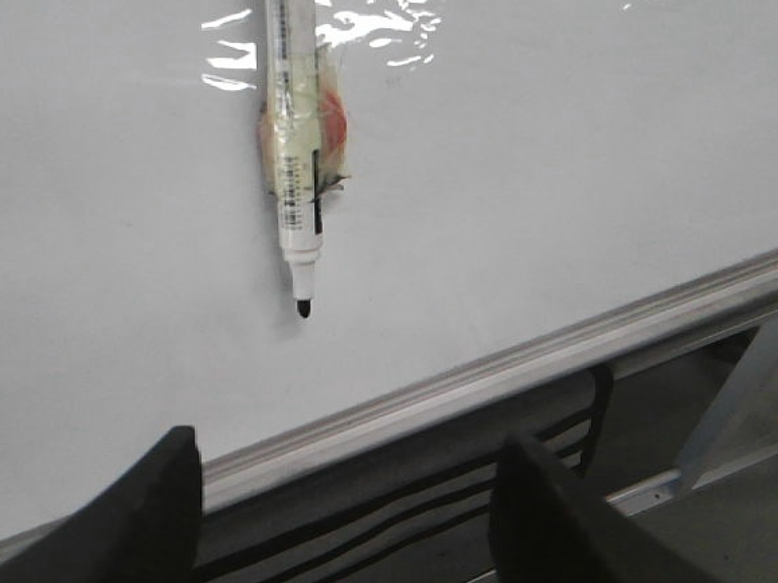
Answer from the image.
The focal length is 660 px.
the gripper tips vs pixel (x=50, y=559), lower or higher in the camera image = higher
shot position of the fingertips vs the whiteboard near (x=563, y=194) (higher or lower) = lower
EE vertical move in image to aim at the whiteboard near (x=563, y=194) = up
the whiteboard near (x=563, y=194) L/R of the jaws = right
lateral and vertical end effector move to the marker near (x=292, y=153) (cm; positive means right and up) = (-1.6, 3.7)
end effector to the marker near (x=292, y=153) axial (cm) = 11.9
